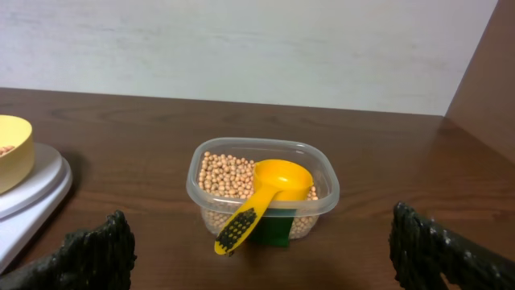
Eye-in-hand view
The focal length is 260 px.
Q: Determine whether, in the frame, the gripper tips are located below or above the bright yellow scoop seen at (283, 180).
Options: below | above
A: below
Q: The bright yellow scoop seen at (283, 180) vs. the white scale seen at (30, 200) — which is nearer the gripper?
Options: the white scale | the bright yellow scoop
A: the bright yellow scoop
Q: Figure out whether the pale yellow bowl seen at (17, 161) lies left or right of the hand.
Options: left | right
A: left
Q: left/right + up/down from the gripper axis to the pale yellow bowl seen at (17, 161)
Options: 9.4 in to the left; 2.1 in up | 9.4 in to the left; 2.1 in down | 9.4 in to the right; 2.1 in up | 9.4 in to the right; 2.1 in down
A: 9.4 in to the left; 2.1 in down
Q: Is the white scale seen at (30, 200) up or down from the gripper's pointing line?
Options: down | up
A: down
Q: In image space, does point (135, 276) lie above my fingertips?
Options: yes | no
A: no
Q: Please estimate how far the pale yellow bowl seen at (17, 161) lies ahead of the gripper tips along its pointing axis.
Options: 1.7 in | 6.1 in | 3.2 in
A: 6.1 in
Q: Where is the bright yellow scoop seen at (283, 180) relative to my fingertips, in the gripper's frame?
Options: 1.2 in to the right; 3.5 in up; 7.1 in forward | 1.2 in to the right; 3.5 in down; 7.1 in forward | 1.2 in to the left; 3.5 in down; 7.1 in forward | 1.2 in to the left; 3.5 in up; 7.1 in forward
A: 1.2 in to the right; 3.5 in down; 7.1 in forward
